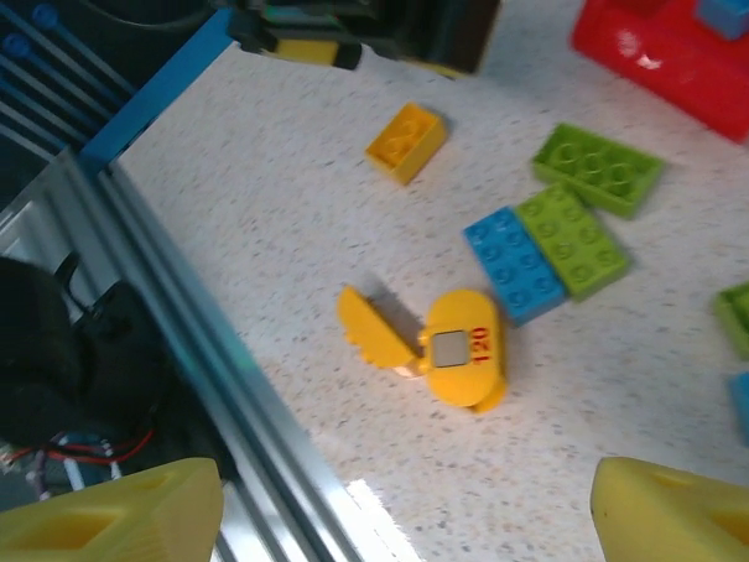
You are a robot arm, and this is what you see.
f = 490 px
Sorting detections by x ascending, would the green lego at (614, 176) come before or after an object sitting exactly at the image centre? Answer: after
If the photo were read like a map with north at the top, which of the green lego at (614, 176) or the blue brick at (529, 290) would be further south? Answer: the blue brick
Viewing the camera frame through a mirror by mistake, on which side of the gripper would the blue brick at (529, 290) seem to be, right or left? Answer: left
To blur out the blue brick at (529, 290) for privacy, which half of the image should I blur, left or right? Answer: right
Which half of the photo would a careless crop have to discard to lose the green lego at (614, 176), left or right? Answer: right
